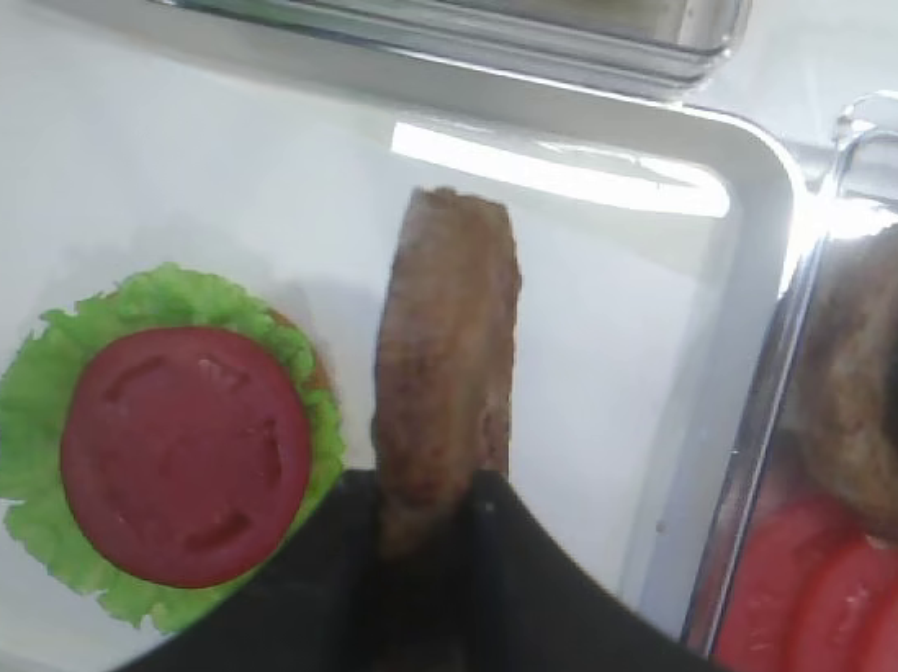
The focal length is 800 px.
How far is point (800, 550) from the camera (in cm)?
23.9
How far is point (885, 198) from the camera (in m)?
0.25
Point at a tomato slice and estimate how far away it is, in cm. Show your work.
Pixel: (185, 445)
Endpoints: (185, 327), (185, 586)
Apparent span = 586 - 327 = 259 px
True span ~ 8.3 cm
Distance = focal length * true span / apparent span = 800 * 8.3 / 259 = 25.6 cm
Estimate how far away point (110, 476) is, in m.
0.26
